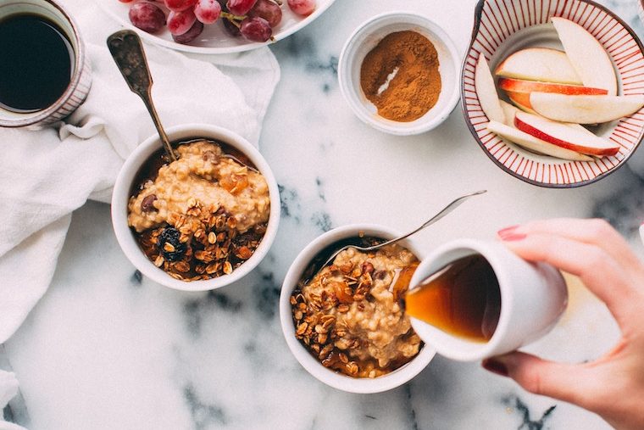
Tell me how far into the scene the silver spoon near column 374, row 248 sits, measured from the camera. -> Approx. 25.6 inches
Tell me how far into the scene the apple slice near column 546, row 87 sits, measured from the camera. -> Approx. 27.0 inches
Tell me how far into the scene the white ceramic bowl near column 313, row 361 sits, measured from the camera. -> Approx. 25.7 inches
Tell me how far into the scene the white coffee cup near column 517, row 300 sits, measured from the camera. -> Approx. 20.1 inches
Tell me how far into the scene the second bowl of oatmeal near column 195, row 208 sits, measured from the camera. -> Approx. 25.1 inches
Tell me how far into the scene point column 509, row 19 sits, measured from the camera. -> Approx. 27.3 inches
